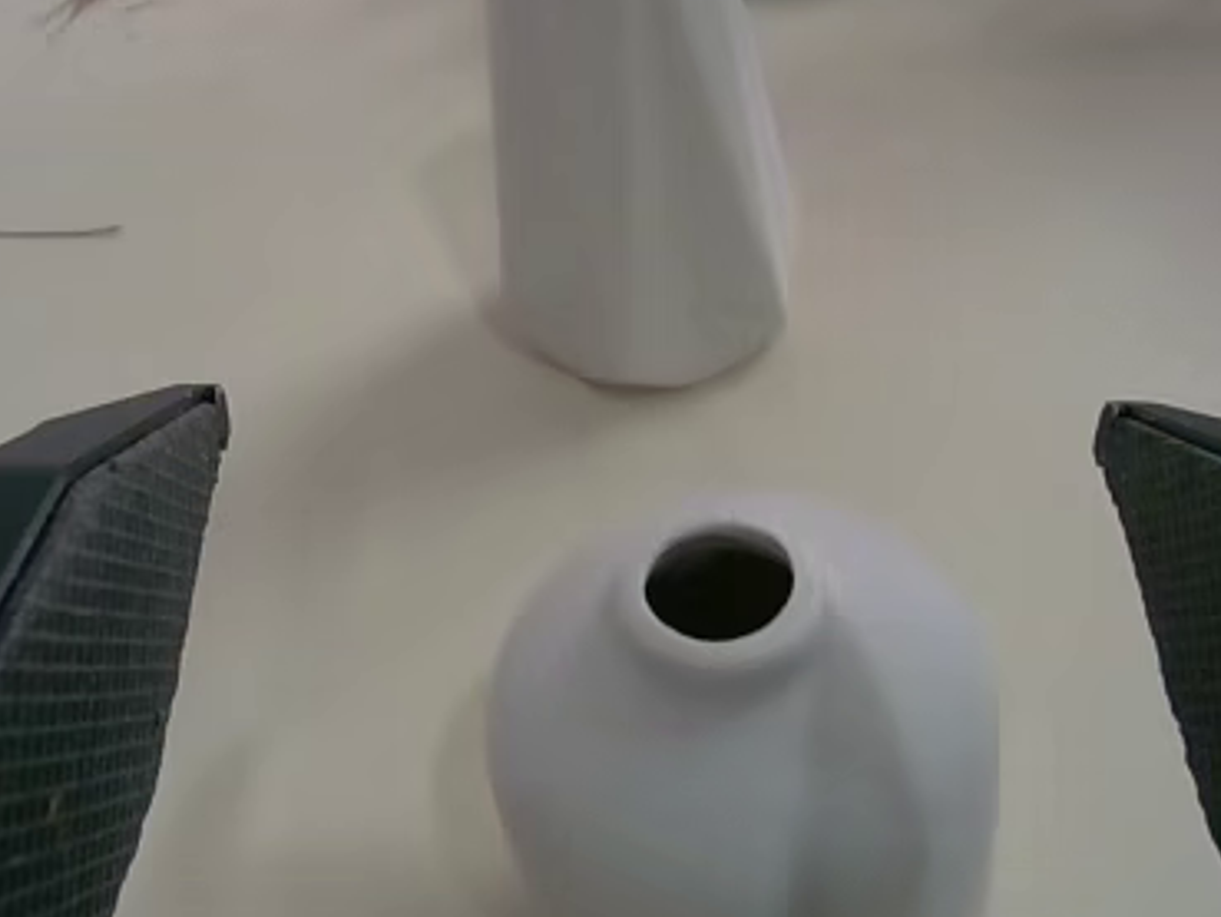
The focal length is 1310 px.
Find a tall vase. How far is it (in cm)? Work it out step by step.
Location: (636, 160)
Edges: (492, 71), (753, 56)
Apparent size = √((753 - 492)² + (71 - 56)²) = 261 px
Physical size ≈ 5.6 cm
Depth = focal length · physical size / apparent size = 1310 · 5.6 / 261 = 28.1 cm
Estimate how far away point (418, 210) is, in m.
0.380
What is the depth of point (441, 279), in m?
0.353
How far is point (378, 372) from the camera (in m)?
0.329
